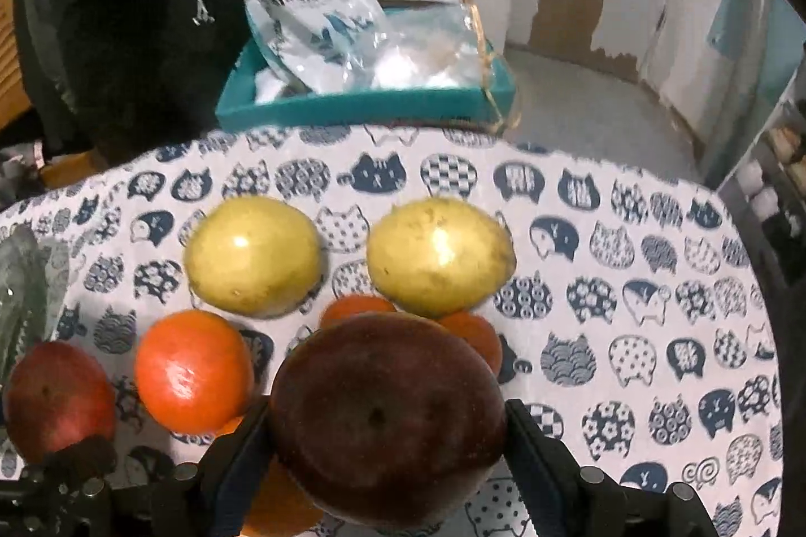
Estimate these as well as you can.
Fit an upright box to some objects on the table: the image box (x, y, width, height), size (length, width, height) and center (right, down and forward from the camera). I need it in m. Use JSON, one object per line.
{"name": "yellow potato", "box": [184, 196, 137, 121], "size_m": [0.070, 0.056, 0.053], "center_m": [-0.081, -0.003, 0.182]}

